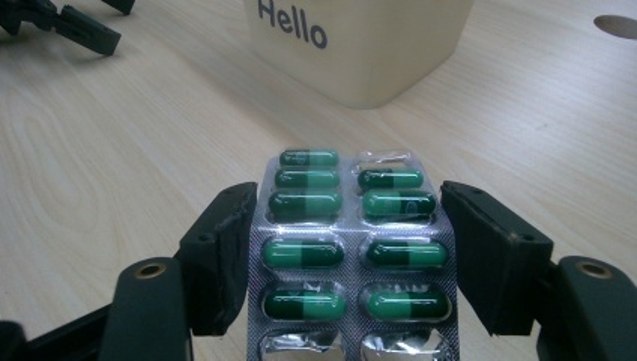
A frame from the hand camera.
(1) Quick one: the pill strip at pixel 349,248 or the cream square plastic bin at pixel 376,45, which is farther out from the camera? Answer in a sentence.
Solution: In terms of distance to the camera, between the cream square plastic bin at pixel 376,45 and the pill strip at pixel 349,248 the larger belongs to the cream square plastic bin.
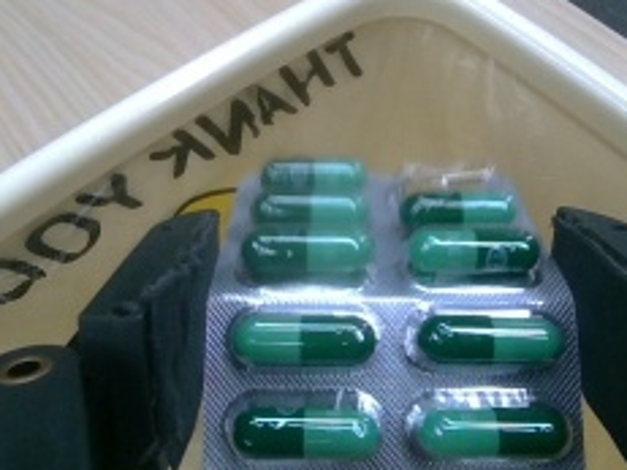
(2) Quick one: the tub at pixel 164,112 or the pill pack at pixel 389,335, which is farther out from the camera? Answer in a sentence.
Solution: In terms of distance to the camera, between the pill pack at pixel 389,335 and the tub at pixel 164,112 the larger belongs to the tub.
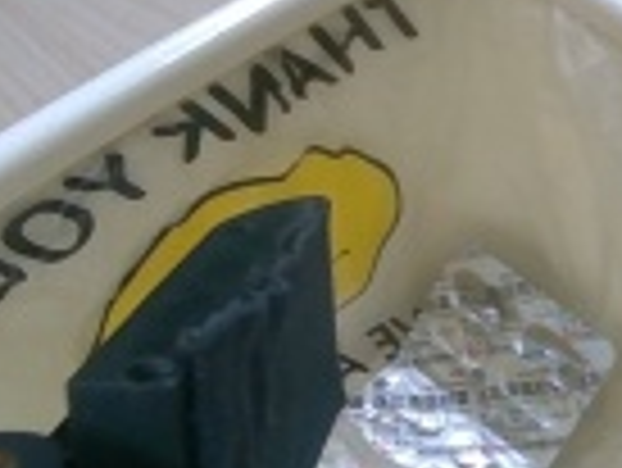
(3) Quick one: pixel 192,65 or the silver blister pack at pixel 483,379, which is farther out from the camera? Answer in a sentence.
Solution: In terms of distance to the camera, between the silver blister pack at pixel 483,379 and pixel 192,65 the larger belongs to the silver blister pack at pixel 483,379.
